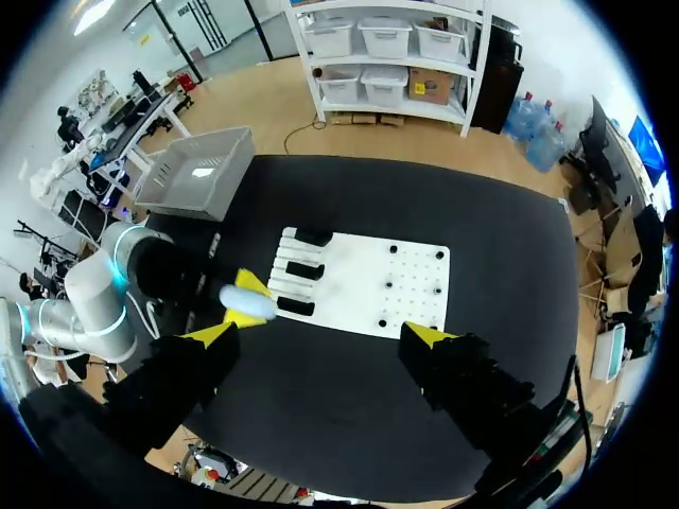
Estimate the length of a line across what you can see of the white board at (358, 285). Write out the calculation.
Actual span ≈ 15.5 cm
Edge pixels: (352, 332), (365, 237)
Apparent span = √((365 - 352)² + (332 - 237)²) = 96 px
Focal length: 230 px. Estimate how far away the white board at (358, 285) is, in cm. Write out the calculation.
Distance = focal length × actual span / apparent span = 230 × 15.5 / 96 = 37.1 cm
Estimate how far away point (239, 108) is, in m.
2.07
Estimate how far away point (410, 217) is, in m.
0.38
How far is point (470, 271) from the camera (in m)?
0.32
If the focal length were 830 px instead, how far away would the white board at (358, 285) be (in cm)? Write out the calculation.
Distance = focal length × actual span / apparent span = 830 × 15.5 / 96 = 134.0 cm
